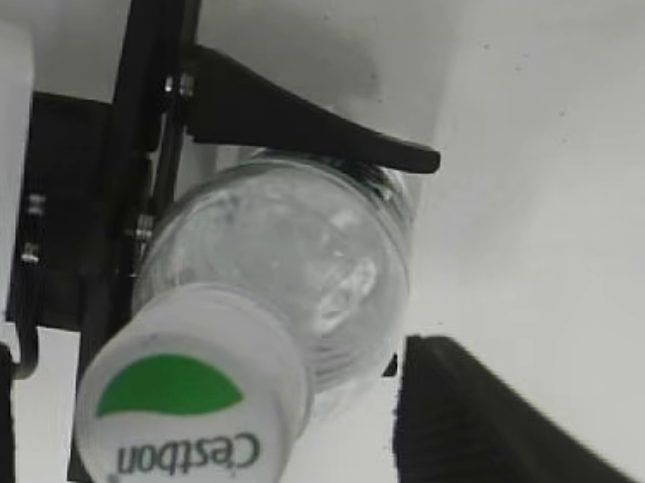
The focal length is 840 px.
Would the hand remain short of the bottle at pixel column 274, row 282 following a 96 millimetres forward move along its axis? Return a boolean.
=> false
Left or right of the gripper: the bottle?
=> right
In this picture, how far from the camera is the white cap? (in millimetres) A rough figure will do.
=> 108 millimetres
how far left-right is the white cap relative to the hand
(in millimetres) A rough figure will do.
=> 2 millimetres left
